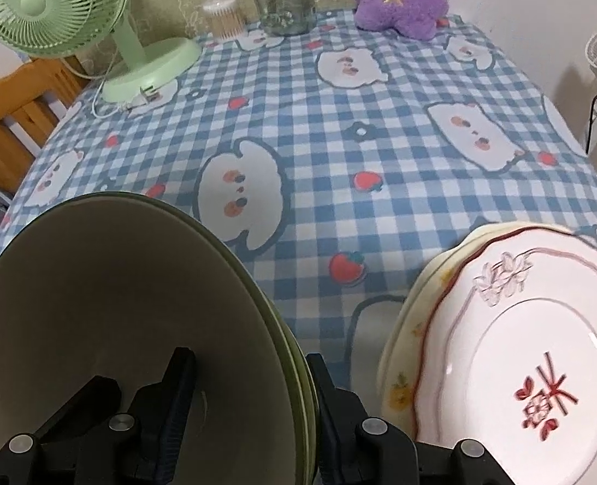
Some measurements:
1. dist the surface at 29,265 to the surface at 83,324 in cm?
That's roughly 3.4 cm.
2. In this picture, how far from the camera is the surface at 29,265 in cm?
Looks like 9.0 cm.
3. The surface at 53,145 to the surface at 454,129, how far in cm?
The distance is about 52.0 cm.
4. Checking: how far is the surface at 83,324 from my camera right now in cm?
11.1 cm.
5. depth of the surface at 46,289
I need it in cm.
It's roughly 9.7 cm from the lens.
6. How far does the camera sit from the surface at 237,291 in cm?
The depth is 7.7 cm.
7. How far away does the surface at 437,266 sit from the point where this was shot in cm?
It's about 17.2 cm away.
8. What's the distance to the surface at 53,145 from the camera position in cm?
That's 39.1 cm.
